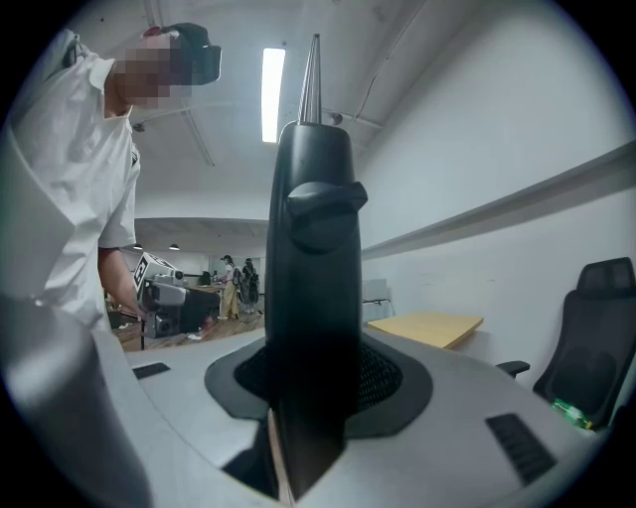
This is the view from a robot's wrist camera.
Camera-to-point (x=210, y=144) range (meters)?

2.14

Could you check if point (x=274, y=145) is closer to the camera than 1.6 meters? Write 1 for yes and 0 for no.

0

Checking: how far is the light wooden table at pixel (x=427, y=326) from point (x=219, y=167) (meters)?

4.42

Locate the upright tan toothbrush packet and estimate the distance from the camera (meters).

Not visible.

